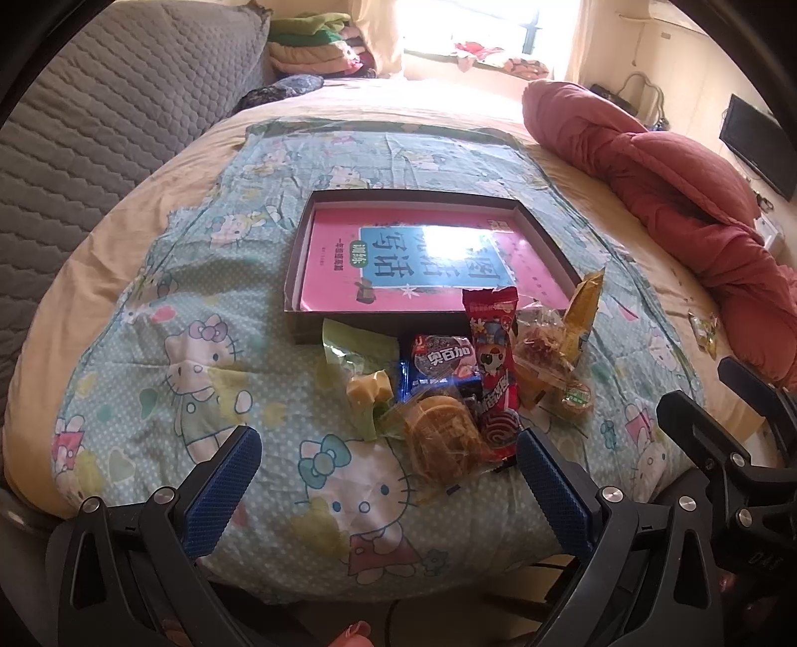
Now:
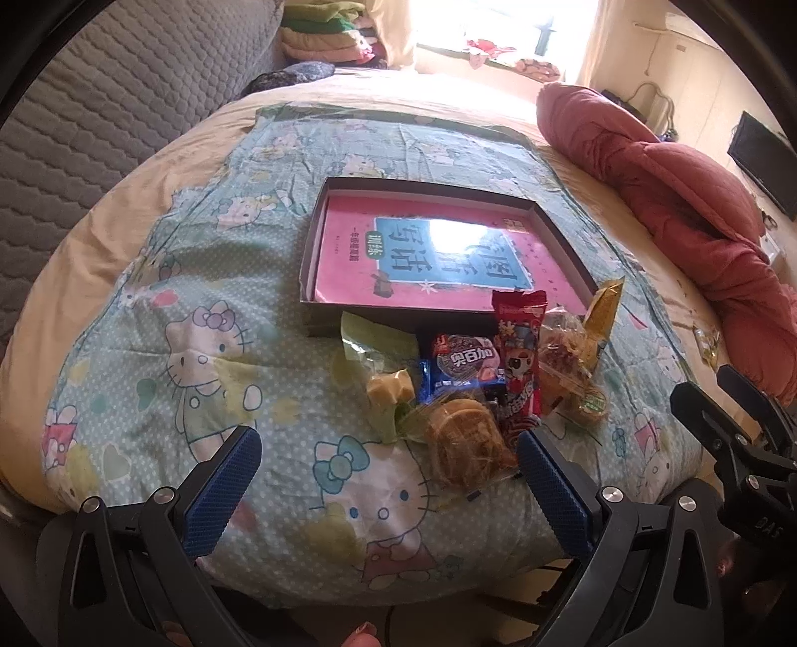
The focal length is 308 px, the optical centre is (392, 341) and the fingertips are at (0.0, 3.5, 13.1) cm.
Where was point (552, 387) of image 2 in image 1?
[531, 382]
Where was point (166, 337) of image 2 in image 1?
[165, 350]
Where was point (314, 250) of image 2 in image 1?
[300, 262]
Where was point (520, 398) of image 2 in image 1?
[494, 393]
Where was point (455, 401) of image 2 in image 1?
[430, 398]
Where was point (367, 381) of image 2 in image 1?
[347, 383]
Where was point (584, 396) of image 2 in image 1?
[567, 389]
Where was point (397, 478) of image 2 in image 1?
[377, 473]
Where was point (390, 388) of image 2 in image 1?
[368, 388]
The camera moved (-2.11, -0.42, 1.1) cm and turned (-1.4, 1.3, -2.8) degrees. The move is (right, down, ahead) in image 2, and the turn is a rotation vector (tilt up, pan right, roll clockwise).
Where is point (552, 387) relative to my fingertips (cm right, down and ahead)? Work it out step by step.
Match in image 1: (531, 382)
Lens distortion: too large to triangulate
Estimated depth ~ 21.2 cm
Right of the camera ~ 12.3 cm
Down from the camera ~ 3.6 cm
From the fingertips = (right, down, depth) - fingertips = (12.3, 3.6, 21.2) - (0.0, 3.5, 13.1) = (12.3, 0.1, 8.1) cm
Between the fingers? no
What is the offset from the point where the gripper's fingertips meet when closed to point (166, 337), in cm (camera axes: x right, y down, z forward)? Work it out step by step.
Match in image 1: (165, 350)
Lens distortion: too large to triangulate
Estimated depth ~ 20.6 cm
Right of the camera ~ -18.8 cm
Down from the camera ~ -0.3 cm
From the fingertips = (right, down, depth) - fingertips = (-18.8, -0.3, 20.6) - (0.0, 3.5, 13.1) = (-18.8, -3.8, 7.5) cm
Between the fingers? no
